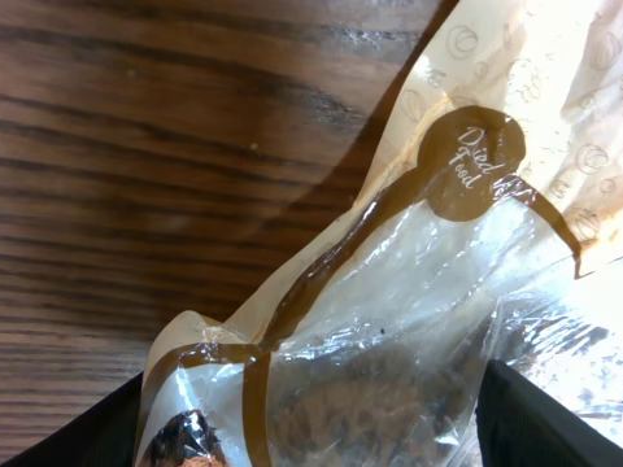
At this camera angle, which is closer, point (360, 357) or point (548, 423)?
point (548, 423)

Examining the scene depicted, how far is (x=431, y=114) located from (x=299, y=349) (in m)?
0.052

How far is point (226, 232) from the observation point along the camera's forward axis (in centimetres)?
9.3

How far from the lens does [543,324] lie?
0.097 meters

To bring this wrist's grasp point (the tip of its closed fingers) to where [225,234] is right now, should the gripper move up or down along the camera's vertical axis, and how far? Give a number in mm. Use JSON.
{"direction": "up", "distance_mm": 34}

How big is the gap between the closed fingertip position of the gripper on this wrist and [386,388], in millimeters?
16

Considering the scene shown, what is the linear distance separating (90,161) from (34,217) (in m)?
0.017

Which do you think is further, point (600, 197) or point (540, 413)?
point (600, 197)

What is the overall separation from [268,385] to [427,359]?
0.034 meters

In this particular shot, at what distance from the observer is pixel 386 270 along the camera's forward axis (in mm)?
83

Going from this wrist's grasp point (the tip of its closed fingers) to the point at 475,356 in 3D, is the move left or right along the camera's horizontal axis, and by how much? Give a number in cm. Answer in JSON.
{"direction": "right", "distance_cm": 3.5}

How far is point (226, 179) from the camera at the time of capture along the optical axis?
88 mm

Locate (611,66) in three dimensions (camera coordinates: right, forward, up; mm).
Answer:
(60, 81, 33)

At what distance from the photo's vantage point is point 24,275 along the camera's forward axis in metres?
0.092

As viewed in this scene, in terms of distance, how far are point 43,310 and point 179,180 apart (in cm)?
4.4

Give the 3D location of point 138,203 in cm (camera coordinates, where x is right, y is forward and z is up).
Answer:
(-3.6, 8.8, 0.6)

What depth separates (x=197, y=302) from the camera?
0.099m

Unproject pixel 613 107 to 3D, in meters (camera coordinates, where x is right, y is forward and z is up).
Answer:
(0.062, 0.084, 0.026)

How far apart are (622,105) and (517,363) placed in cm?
6.1

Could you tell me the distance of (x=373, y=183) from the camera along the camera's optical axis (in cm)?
8.6

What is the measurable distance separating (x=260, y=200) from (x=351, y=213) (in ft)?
0.065

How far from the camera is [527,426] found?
0.211 ft

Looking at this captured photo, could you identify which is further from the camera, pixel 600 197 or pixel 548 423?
pixel 600 197

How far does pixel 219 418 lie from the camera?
0.079 meters

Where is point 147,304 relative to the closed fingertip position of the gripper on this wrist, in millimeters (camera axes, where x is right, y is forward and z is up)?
(-39, 2, 18)
